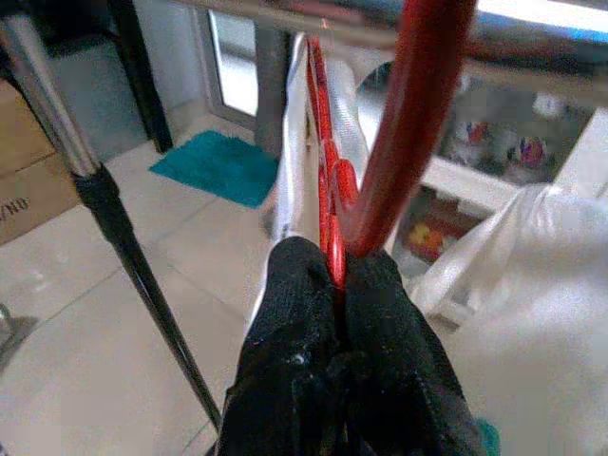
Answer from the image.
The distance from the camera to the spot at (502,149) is 73 cm.
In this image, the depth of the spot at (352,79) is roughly 15 cm.
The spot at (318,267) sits 8 cm from the camera.
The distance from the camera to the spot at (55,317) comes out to 102 cm.
